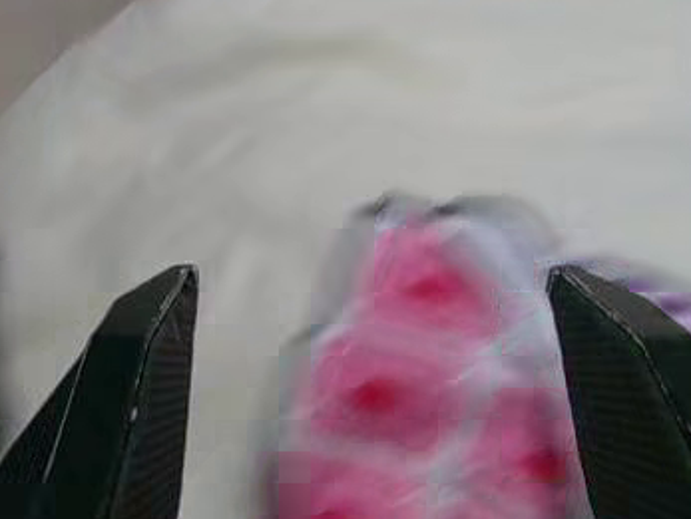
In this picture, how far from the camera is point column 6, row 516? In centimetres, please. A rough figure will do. 7 centimetres.
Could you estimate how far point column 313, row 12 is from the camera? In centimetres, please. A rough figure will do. 25 centimetres.
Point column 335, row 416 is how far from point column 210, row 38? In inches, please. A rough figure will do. 6 inches.
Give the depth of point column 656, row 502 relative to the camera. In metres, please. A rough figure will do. 0.08 metres.
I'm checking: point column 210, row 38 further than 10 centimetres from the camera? Yes.
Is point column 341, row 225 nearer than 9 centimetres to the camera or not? No.
